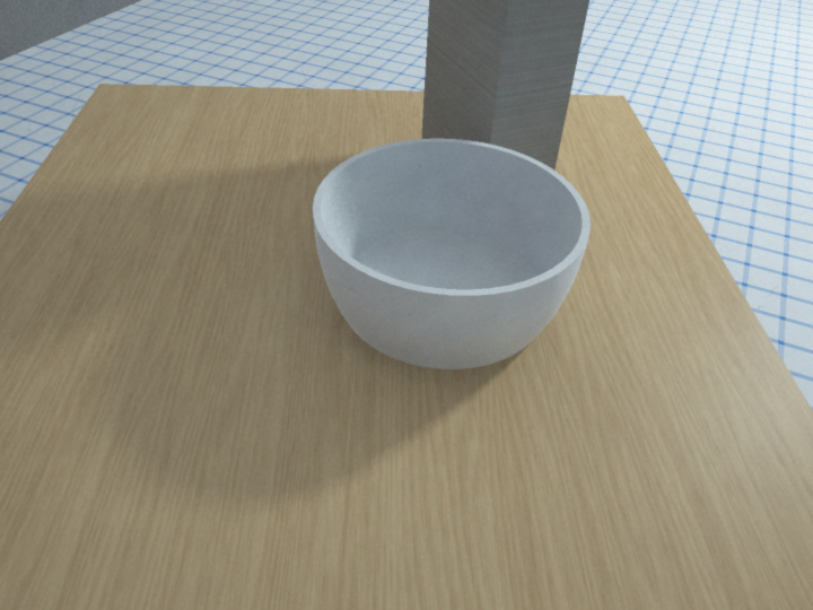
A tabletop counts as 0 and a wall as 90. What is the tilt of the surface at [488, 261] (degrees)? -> 0 deg
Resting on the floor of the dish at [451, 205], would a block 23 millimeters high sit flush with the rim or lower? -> yep
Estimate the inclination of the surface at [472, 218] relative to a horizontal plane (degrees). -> 72 deg
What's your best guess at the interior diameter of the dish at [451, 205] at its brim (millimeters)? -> 112 millimeters
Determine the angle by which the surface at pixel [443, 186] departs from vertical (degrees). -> 10 deg
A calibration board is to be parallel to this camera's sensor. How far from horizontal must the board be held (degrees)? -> 48 deg
